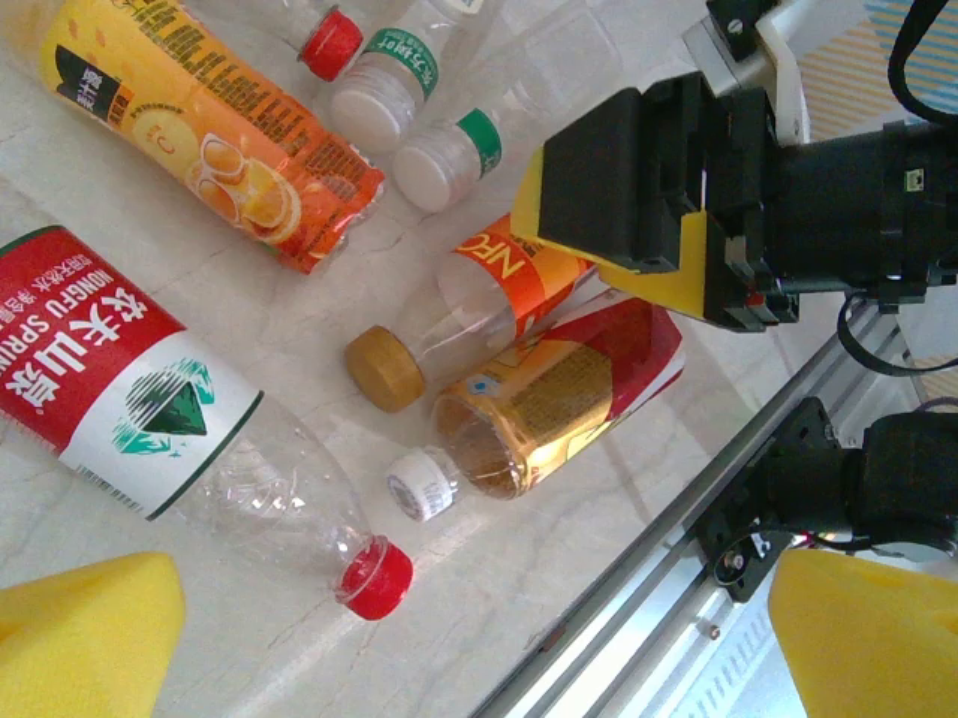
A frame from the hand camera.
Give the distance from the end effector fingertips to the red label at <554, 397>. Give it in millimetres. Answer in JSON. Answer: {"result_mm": 195}
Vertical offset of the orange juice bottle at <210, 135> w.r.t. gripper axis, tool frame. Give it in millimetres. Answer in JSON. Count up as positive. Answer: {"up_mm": 52}
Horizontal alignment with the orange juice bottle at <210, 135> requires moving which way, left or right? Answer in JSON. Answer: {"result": "left"}
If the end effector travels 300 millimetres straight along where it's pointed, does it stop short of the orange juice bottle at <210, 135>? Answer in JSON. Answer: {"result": false}
